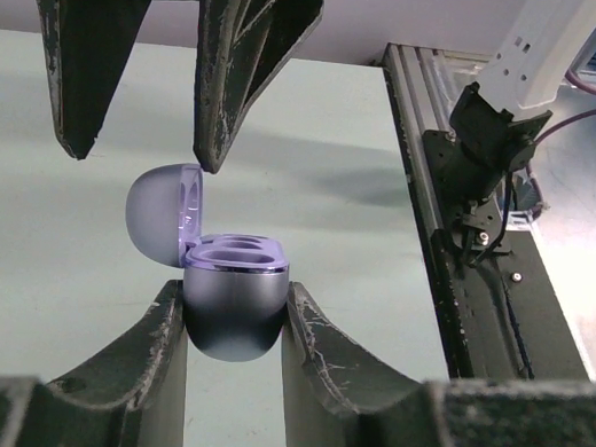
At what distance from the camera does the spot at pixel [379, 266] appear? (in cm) 55.4 centimeters.
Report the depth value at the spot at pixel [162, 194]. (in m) 0.121 meters.
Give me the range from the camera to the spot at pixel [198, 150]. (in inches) 5.6 inches.
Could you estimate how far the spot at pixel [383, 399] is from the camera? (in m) 0.071 meters.
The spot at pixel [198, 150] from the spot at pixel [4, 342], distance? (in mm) 392 millimeters.
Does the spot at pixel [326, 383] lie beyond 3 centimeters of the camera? Yes.
